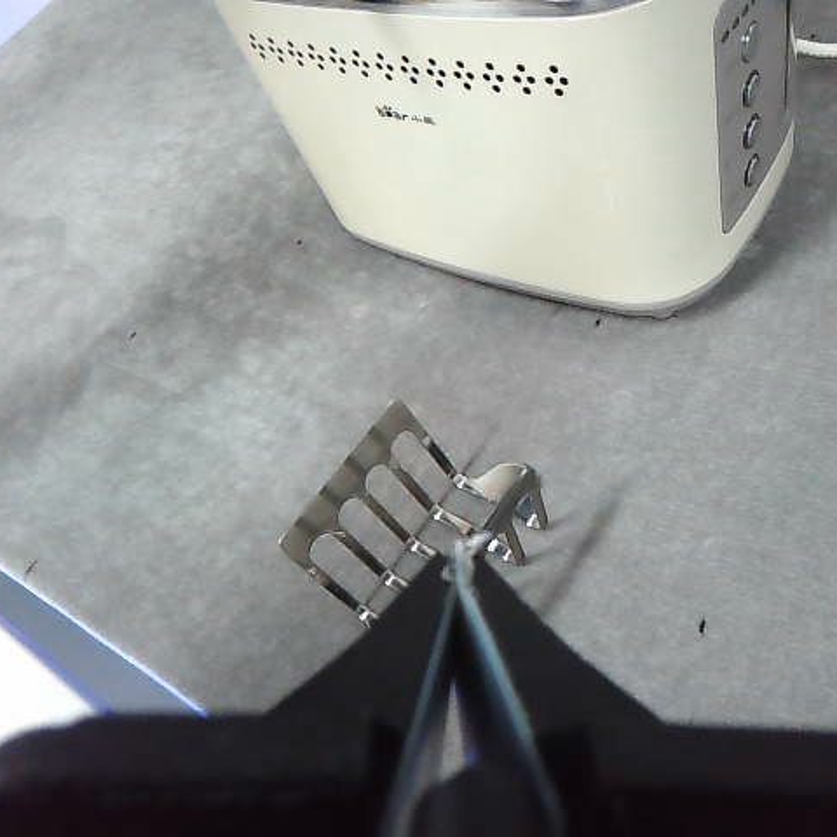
**Question:** For someone facing the lens head-on, which arm, left or right, could reach the toaster without crossing their body? Answer in JSON.
**Answer:** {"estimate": "left"}

**Question:** To centre the toaster in the photo, should the camera be panned left or right? Answer in JSON.
**Answer:** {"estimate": "right"}

**Question:** If the button located at (754,82) were shoved to the right across the picture, would it head toward the edge or the middle? Answer in JSON.
**Answer:** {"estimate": "the edge"}

